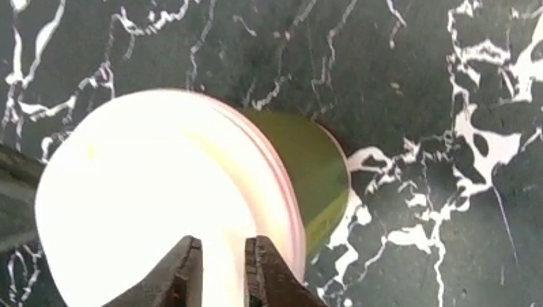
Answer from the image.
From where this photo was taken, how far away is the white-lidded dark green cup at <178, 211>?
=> 16.5 centimeters
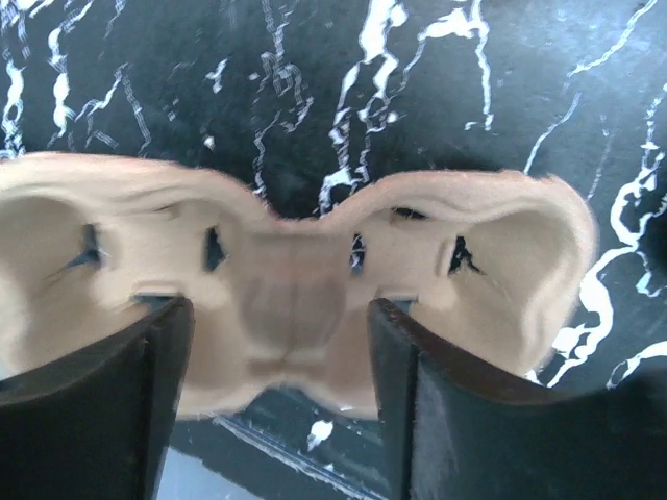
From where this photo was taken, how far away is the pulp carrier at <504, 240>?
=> 17.0 centimeters
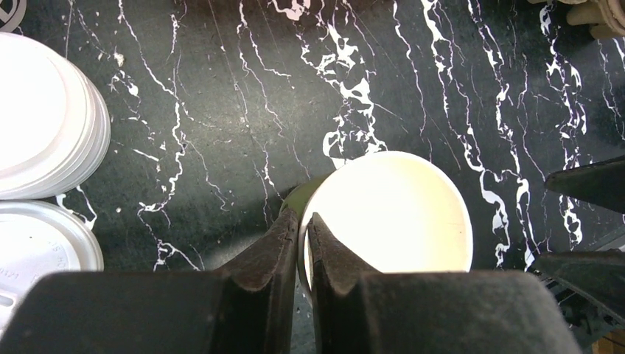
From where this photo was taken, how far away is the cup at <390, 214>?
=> 16.9 centimeters
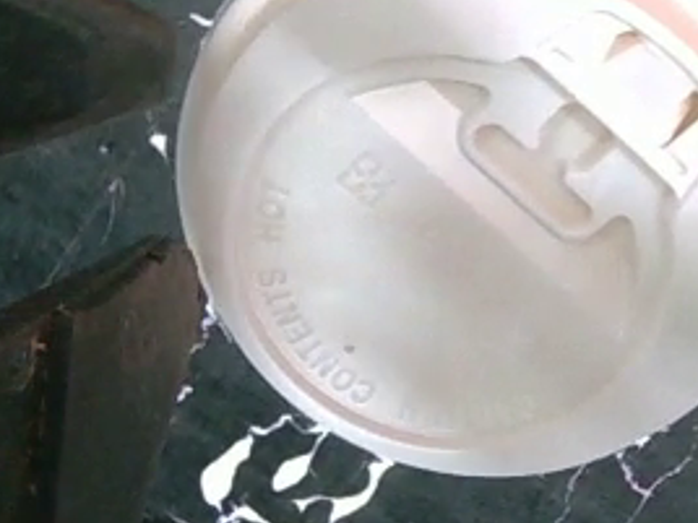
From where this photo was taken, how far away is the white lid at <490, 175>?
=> 14.6 centimeters
